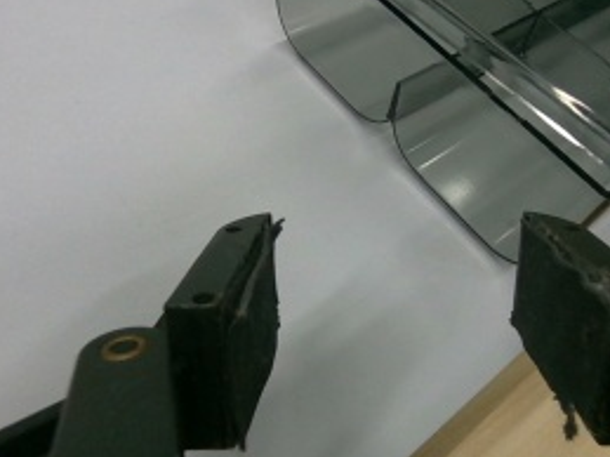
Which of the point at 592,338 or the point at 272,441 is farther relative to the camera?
the point at 272,441

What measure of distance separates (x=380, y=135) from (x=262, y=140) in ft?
0.123

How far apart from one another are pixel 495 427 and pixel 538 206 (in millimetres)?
63

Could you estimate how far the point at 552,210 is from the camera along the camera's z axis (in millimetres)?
113

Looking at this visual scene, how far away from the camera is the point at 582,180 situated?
0.101 m

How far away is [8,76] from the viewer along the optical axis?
16.8 centimetres

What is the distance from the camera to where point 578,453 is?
0.133 meters

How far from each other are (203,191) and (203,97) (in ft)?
0.122

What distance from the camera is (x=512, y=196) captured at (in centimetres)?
12.3

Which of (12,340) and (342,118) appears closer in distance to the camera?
(12,340)

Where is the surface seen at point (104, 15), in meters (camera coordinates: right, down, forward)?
(-0.070, -0.076, 0.186)

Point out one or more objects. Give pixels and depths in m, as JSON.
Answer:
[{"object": "box", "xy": [519, 62], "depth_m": 0.111}]

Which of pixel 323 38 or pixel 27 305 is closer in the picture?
pixel 27 305

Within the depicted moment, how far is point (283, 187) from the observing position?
15.2 cm

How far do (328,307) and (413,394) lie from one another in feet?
0.098

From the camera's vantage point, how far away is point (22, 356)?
12.4 centimetres

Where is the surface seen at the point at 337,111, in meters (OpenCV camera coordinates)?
(0.011, -0.039, 0.168)

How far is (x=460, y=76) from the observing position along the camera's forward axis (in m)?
0.116
